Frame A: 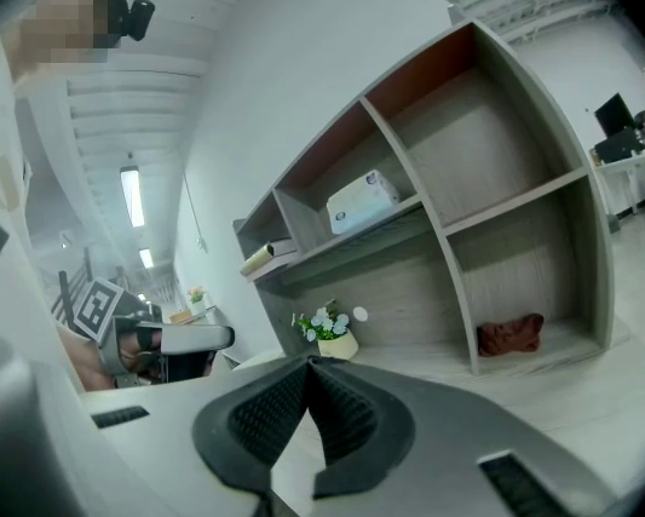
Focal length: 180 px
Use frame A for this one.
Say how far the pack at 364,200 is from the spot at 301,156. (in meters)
0.183 metres.
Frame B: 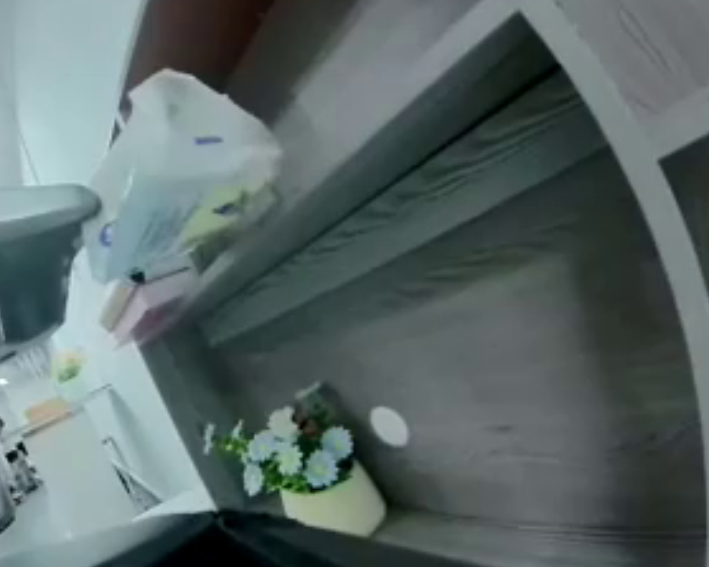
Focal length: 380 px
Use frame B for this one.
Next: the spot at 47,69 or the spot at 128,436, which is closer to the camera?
The spot at 47,69.
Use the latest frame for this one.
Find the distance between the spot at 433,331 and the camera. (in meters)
0.354 metres.
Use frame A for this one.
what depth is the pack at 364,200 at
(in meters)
0.351 metres.
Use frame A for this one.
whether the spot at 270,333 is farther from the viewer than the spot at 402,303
Yes.
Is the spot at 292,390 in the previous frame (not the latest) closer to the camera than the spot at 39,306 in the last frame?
Yes.
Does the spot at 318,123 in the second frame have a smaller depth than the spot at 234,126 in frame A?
Yes.
